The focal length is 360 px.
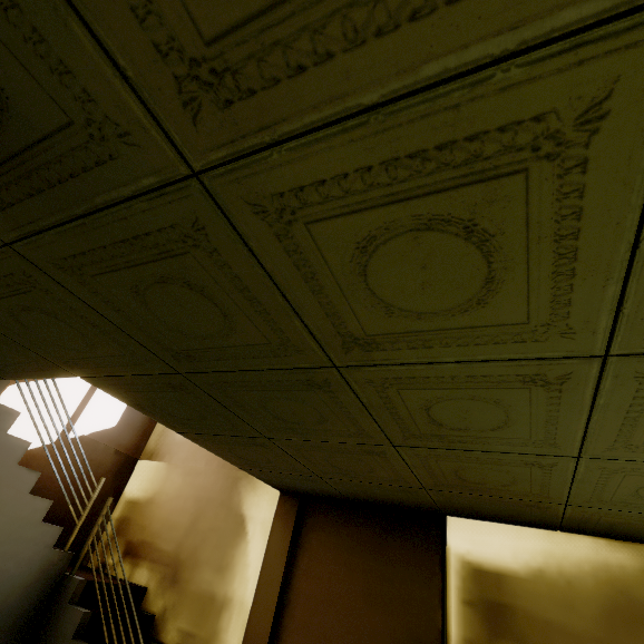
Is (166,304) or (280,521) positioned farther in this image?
(280,521)

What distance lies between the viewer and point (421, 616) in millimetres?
3290

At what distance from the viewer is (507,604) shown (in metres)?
3.11

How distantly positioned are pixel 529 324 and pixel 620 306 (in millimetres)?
232

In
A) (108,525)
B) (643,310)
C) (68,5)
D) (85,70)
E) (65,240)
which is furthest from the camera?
(108,525)

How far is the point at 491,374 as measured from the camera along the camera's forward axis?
1435mm

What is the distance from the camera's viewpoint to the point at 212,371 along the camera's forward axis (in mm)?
1986

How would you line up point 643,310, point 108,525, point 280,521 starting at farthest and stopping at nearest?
point 108,525, point 280,521, point 643,310

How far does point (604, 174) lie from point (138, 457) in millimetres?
6874

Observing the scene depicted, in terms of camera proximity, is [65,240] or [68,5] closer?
[68,5]

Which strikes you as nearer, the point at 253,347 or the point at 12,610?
the point at 253,347

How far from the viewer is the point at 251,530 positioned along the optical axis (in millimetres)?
4442

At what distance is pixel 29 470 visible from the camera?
378 cm

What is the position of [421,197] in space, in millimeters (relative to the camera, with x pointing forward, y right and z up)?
(875, 245, 305)

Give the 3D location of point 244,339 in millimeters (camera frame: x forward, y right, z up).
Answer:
(1610, -350, -78)

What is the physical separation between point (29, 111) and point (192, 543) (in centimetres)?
517

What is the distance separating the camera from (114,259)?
1329 mm

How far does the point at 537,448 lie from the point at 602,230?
4.82ft

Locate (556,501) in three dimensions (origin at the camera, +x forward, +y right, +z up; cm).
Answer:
(257, 169, -130)

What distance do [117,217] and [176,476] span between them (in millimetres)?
5293

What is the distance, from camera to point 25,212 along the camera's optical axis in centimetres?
122

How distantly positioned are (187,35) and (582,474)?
2.66m

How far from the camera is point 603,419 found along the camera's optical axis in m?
1.53
